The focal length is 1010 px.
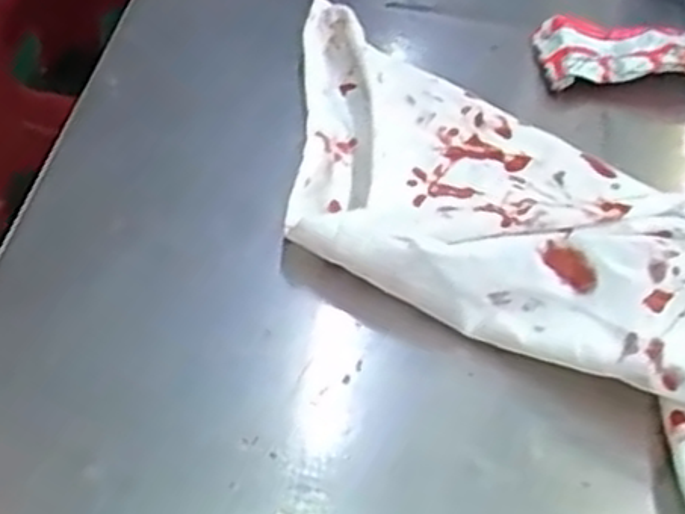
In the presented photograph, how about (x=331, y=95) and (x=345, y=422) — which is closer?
(x=345, y=422)

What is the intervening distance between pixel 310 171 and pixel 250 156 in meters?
0.023

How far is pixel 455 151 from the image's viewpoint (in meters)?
0.342

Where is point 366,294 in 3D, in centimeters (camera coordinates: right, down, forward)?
(0.7, 1.1, 30.1)

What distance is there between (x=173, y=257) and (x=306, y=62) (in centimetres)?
10.0

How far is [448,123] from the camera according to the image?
13.80 inches

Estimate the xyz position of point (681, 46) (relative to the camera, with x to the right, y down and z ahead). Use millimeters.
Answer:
(128, -80, 382)

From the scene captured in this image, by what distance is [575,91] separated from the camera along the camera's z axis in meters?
0.379

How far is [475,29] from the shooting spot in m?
0.418

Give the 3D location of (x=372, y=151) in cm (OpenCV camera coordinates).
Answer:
(1.0, -3.5, 34.2)

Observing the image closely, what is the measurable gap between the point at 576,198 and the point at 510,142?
0.033 meters

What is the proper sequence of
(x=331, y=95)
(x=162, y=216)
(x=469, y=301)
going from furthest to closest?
(x=331, y=95), (x=162, y=216), (x=469, y=301)

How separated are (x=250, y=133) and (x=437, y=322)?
10.2 centimetres

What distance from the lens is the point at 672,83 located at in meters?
0.386

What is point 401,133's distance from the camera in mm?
348

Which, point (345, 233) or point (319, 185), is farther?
point (319, 185)

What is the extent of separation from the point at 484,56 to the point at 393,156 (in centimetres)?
10.9

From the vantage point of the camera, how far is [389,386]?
0.279m

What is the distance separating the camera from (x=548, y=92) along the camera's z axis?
1.244 feet

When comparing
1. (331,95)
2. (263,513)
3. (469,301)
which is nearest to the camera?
(263,513)

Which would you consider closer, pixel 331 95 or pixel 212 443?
pixel 212 443

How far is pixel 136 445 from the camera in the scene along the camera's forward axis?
0.857 feet

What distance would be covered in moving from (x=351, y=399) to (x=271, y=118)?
0.400 feet
